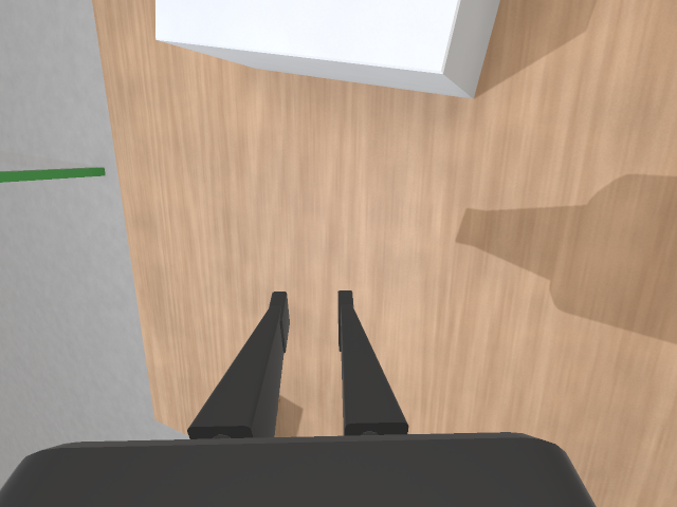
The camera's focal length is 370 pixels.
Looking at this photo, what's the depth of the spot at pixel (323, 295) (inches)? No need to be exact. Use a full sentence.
The z-distance from the camera to the spot at pixel (323, 295) is 11 inches.
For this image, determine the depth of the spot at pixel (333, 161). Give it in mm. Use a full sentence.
Seen from the camera, the spot at pixel (333, 161) lies at a depth of 251 millimetres.
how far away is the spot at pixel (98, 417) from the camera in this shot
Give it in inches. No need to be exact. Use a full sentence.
The depth of the spot at pixel (98, 417) is 87 inches.
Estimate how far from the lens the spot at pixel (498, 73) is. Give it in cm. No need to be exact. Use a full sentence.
The spot at pixel (498, 73) is at a depth of 20 centimetres.
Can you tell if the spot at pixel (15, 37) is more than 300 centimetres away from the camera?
No.
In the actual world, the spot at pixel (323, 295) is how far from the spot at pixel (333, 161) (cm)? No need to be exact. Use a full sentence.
The Euclidean distance from the spot at pixel (323, 295) to the spot at pixel (333, 161) measures 10 centimetres.
